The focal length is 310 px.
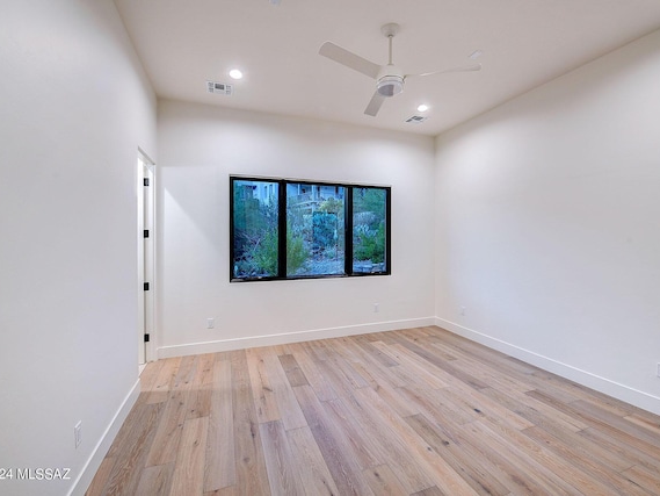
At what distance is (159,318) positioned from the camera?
3.69 m

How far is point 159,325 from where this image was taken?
3.69m

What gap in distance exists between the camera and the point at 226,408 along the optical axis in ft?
8.55

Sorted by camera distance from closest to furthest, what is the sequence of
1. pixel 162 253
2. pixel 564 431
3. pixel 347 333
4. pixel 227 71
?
1. pixel 564 431
2. pixel 227 71
3. pixel 162 253
4. pixel 347 333

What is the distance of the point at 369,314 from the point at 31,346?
3.78 meters

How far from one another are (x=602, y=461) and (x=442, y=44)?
3.26 metres

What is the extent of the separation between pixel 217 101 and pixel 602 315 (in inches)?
183

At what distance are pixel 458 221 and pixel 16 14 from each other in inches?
178

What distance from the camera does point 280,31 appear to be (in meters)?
2.48

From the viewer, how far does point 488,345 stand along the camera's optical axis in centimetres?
392

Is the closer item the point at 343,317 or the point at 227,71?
the point at 227,71

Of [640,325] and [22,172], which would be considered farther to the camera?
[640,325]

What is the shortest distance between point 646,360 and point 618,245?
0.97 m

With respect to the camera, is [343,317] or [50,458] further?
[343,317]

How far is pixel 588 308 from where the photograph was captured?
2833mm

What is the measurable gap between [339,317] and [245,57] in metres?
3.30

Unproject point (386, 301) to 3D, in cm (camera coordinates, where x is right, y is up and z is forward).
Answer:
(89, -82, 469)

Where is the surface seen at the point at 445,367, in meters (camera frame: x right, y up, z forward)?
(1.28, -1.31, 3.31)

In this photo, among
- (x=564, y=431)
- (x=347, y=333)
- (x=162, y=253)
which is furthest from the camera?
(x=347, y=333)

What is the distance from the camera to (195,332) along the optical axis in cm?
381

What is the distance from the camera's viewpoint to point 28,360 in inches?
51.7

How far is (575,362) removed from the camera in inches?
116

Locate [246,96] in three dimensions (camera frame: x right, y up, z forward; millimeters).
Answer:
(-959, 1751, 3609)
